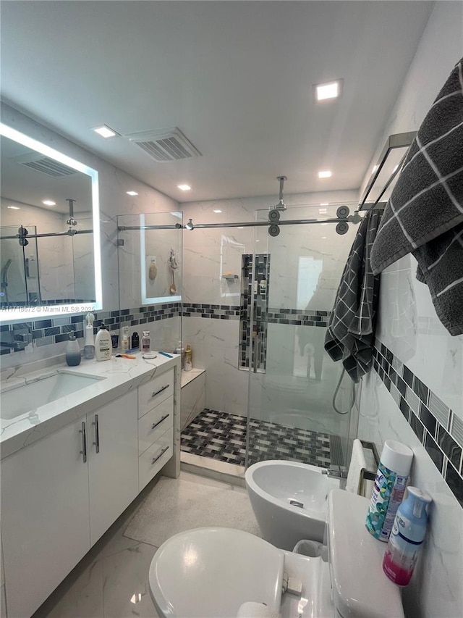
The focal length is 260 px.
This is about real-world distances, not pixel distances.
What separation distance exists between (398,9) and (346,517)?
5.10 feet

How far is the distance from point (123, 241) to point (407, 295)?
1978 mm

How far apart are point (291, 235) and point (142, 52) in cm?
146

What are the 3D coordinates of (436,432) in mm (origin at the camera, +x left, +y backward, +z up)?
(-441, -555, -264)

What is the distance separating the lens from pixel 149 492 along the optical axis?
184 cm

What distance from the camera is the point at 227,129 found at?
1.49 m

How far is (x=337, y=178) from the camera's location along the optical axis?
214 centimetres

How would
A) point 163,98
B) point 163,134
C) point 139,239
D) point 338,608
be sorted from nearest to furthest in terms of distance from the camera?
point 338,608, point 163,98, point 163,134, point 139,239

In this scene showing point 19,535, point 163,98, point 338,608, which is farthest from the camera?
point 163,98

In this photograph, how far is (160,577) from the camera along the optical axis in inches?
33.0

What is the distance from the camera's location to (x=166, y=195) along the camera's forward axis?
9.02 ft

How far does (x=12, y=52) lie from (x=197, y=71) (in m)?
0.72

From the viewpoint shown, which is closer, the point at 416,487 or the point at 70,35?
the point at 416,487

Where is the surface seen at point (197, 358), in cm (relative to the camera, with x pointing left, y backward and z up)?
(41, -308, -59)

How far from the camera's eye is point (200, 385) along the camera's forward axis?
115 inches

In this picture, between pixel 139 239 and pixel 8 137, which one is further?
pixel 139 239

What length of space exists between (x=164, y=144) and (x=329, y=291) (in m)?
1.61

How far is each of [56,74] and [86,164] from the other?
2.26 ft

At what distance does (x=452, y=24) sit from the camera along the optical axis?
0.68m

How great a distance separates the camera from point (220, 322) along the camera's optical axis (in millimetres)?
2943

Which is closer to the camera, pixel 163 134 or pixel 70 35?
pixel 70 35

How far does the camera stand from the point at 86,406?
3.80 feet

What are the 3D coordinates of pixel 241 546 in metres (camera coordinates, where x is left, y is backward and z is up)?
(-0.04, -0.93, -0.86)
